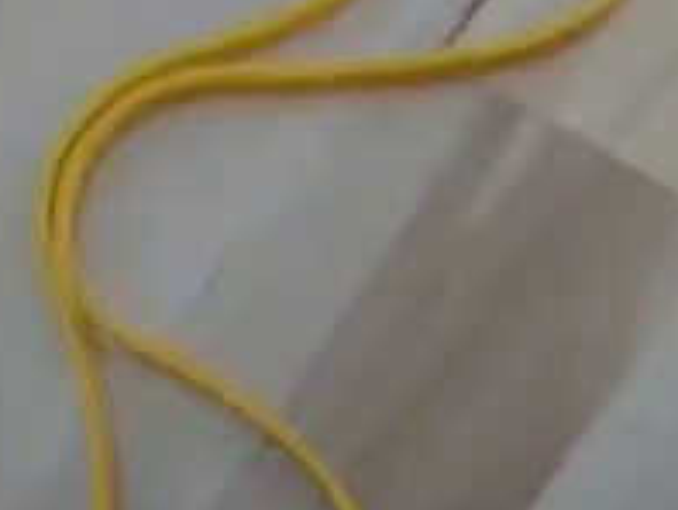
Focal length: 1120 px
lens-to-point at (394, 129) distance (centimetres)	13
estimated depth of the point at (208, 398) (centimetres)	12
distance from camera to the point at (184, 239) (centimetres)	13
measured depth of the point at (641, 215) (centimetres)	13
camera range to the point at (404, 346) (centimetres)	12
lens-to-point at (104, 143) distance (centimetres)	13
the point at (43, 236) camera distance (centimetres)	13
